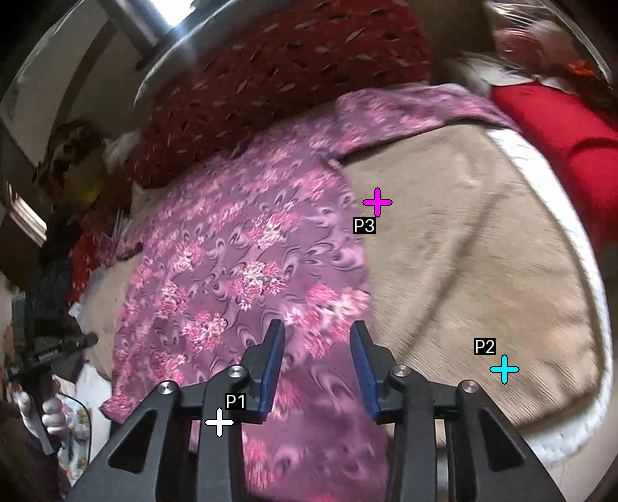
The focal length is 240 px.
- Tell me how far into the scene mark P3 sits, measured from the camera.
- 22.3 cm
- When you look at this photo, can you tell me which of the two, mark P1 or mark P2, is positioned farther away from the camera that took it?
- Mark P2
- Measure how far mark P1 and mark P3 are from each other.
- 21.8 cm
